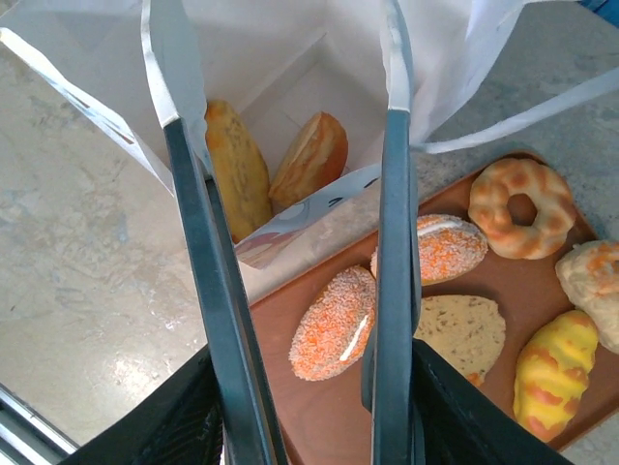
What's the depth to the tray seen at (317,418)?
Roughly 0.362 m
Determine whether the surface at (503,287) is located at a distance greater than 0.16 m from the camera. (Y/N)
Y
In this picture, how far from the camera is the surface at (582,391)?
Roughly 0.343 m
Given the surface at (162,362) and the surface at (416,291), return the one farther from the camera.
The surface at (162,362)
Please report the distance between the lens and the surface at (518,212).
Roughly 0.390 m
